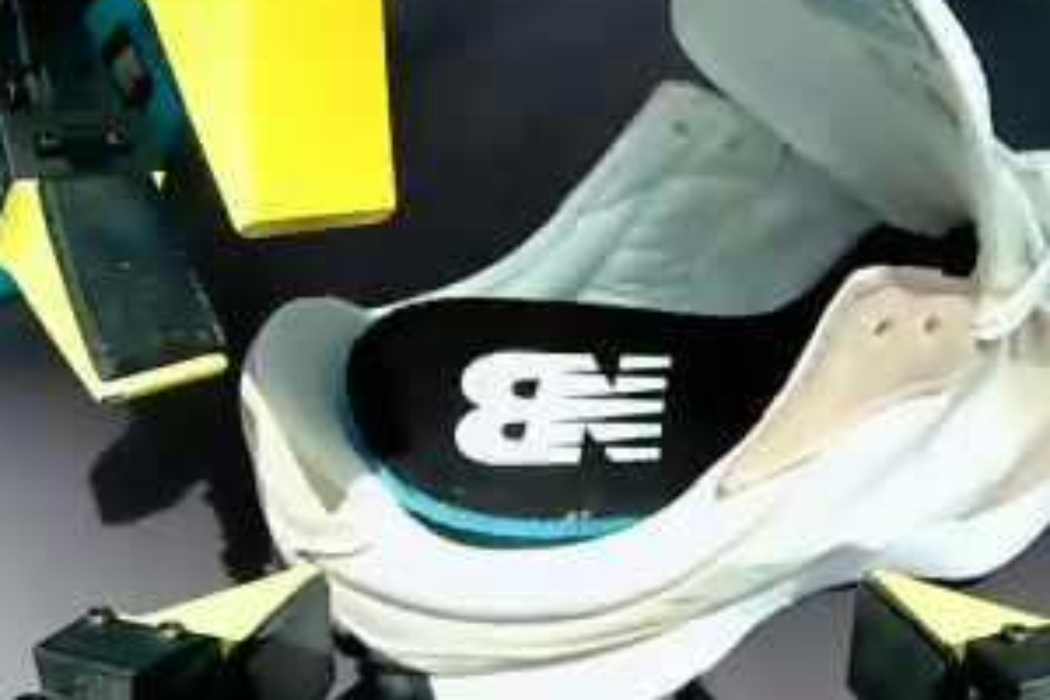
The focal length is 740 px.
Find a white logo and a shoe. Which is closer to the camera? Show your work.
White logo: at (540, 404), depth ≈ 14.6 cm
Shoe: at (827, 337), depth ≈ 12.3 cm
Depths: 12.3 < 14.6
Closer: shoe
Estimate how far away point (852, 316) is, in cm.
12.3
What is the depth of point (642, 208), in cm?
16.7
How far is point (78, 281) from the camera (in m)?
0.08
